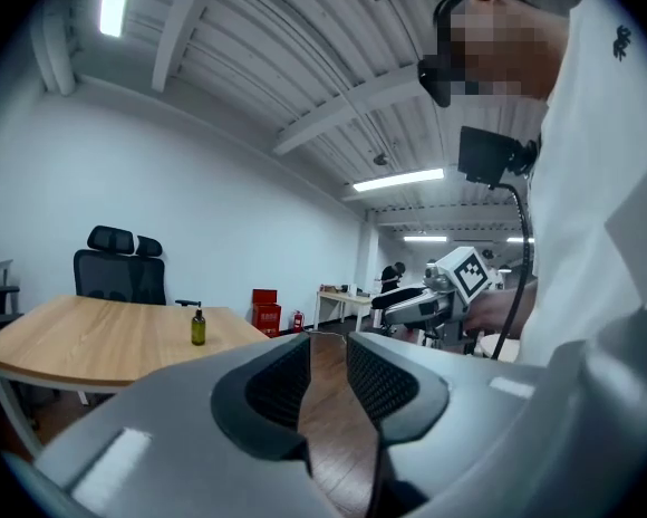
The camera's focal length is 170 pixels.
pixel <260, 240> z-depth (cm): 178
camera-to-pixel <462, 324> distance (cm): 20
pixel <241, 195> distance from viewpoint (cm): 157
